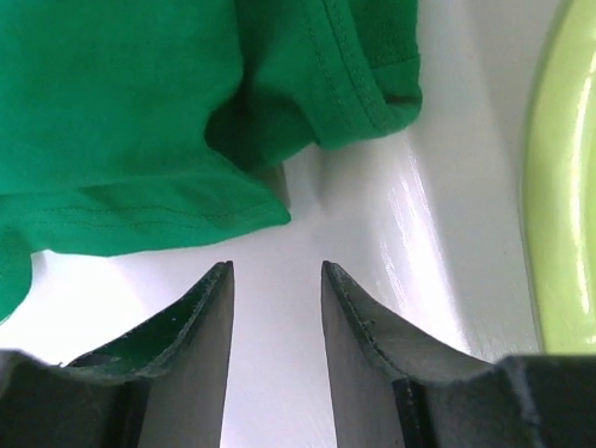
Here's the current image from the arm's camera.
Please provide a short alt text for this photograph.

A green cloth lies on a white surface in front of a dark two-fingered gripper.

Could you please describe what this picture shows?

The picture shows the two dark fingers of a gripper reaching over a white surface, with a rumpled green fabric item at the upper left and part of a smooth, curved light-green object along the right edge.

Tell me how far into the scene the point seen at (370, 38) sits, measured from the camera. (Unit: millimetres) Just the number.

129

